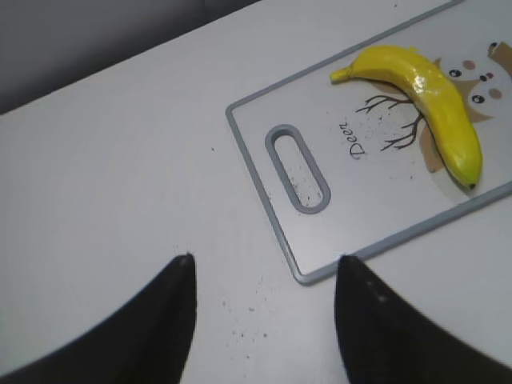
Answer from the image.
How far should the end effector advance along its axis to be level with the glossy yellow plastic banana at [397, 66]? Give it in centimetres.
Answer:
31.7 cm
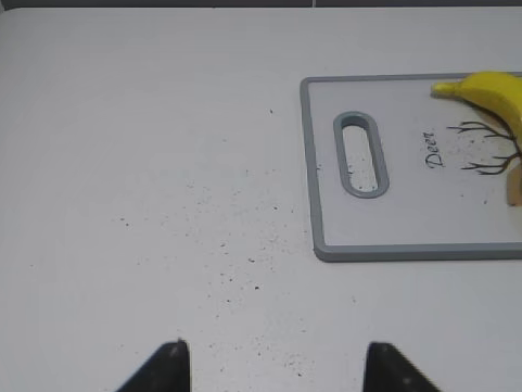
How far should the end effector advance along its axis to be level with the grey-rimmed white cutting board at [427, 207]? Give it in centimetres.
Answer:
31.3 cm
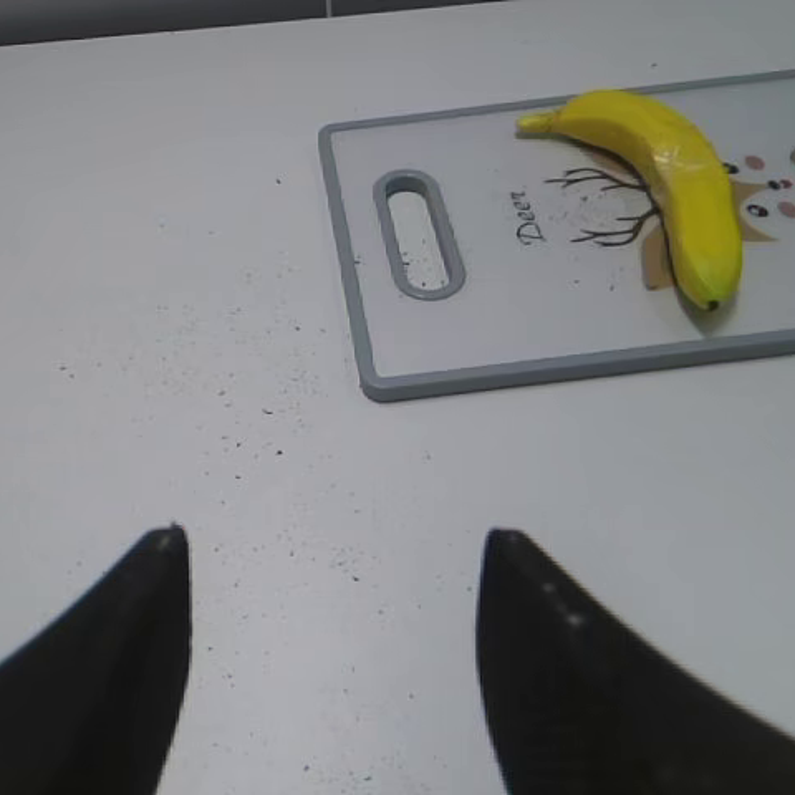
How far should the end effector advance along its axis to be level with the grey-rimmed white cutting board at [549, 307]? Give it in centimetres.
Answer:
31.6 cm
